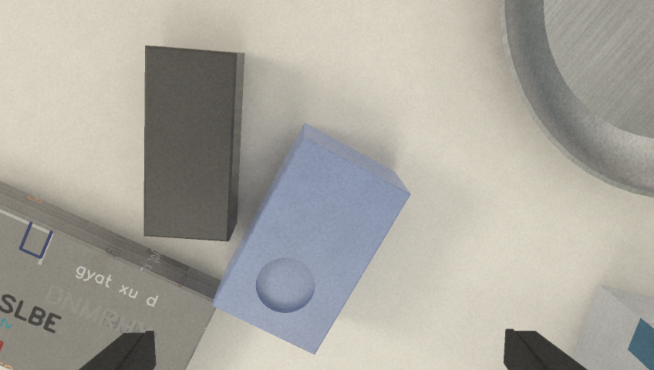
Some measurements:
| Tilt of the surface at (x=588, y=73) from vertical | 90° |
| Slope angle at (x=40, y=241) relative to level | 0° |
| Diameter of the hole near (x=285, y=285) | 0.7 inches |
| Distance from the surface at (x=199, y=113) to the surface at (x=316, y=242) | 2.1 inches |
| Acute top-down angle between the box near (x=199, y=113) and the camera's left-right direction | 85° |
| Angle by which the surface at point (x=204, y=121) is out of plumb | 90° |
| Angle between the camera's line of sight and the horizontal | 77° |
